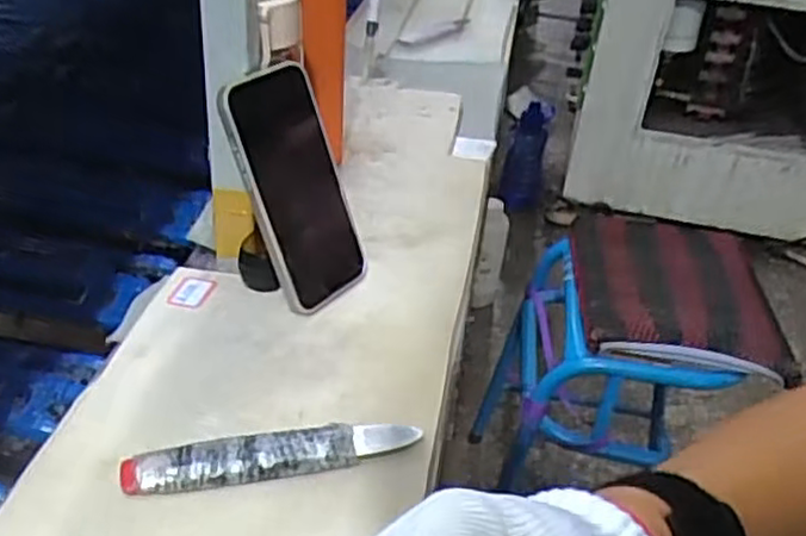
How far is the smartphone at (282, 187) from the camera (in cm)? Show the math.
Edges: (255, 72), (332, 301)
Real size across the view ≈ 16.8 cm
Apparent size = √((332 − 255)² + (301 − 72)²) = 242 px
Focal length ≈ 820 px
Depth = focal length × real size / apparent size = 820 × 16.8 / 242 = 56.9 cm
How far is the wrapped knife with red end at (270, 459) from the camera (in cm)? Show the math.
Edges: (118, 478), (422, 434)
Real size across the view ≈ 17.2 cm
Apparent size = √((422 − 118)² + (478 − 434)²) = 307 px
Depth = focal length × real size / apparent size = 820 × 17.2 / 307 = 45.9 cm
